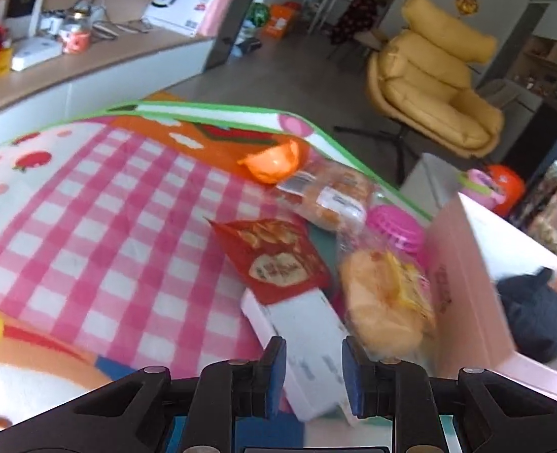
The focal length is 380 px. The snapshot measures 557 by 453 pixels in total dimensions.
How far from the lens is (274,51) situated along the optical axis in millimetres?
3104

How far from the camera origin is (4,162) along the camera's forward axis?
230 mm

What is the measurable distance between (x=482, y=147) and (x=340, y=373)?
6.047 ft

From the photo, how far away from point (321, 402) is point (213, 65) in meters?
2.288

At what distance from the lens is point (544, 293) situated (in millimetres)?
241

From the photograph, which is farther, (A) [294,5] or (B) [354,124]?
(A) [294,5]

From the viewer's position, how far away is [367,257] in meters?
0.224

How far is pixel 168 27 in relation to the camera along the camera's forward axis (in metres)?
1.640

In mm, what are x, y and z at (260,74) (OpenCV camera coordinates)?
(-135, -1025, 2424)

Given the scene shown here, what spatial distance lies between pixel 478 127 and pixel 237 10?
152.6cm

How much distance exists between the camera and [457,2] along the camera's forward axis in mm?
4238

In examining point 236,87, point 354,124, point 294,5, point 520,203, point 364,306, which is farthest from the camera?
point 294,5

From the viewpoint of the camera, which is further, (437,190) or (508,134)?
(508,134)

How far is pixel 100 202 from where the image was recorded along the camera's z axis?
22.7cm

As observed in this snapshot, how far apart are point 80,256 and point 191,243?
7.3 cm

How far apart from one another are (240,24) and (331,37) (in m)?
1.791

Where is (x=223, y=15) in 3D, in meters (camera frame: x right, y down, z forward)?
(-0.311, -1.115, 1.784)

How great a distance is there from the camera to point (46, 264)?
0.177 m

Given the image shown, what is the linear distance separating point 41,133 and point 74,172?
8.8cm

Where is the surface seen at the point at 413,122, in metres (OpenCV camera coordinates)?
(0.620, -0.496, 1.651)

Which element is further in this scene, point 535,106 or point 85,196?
point 535,106

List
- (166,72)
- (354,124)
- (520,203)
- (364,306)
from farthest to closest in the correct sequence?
(354,124) > (166,72) > (520,203) > (364,306)

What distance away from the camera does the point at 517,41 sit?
3956 mm
